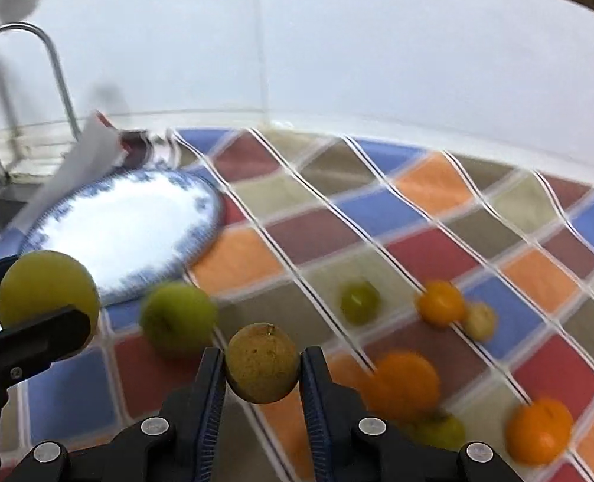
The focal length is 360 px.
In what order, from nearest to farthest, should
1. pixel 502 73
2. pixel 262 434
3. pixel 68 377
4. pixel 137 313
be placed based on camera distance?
pixel 262 434 → pixel 68 377 → pixel 137 313 → pixel 502 73

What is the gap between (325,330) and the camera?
0.240 meters

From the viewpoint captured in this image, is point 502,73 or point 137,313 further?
point 502,73

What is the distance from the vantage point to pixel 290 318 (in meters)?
0.248

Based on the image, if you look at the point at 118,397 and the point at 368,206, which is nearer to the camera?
the point at 118,397

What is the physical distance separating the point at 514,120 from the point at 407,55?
5.46 inches

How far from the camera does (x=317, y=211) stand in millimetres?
349

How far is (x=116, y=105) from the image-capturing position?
44.7 centimetres

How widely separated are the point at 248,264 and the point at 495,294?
0.665 feet

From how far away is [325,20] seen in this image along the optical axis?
0.329m

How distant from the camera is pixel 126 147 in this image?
1.472 ft

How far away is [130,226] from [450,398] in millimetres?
316

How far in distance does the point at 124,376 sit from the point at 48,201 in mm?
263

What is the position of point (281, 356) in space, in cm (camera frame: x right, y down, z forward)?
(-0.4, 3.4, 10.5)

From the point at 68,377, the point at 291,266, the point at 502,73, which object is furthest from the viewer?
the point at 502,73

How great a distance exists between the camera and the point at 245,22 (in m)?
0.346

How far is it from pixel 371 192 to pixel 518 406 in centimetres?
25.5

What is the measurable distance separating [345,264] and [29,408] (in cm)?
26.3

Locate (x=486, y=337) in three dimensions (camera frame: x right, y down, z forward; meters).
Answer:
(0.128, 0.062, 0.215)

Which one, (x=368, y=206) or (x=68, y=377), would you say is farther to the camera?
(x=368, y=206)

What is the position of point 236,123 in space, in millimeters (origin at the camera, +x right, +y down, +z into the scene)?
(-71, -144, 421)

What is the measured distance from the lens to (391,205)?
0.357 metres

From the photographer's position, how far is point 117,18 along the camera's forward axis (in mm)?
361
